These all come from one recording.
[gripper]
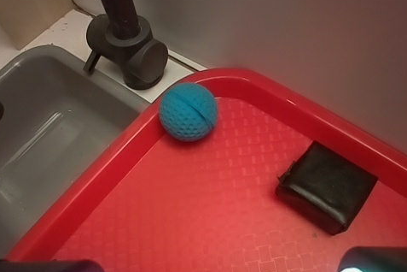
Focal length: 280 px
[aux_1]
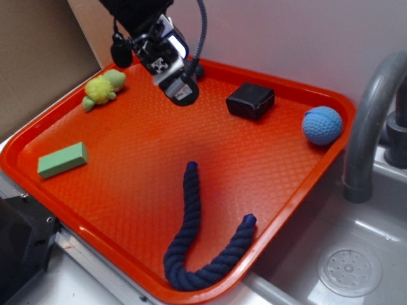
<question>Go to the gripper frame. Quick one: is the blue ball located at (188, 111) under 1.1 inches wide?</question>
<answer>no</answer>
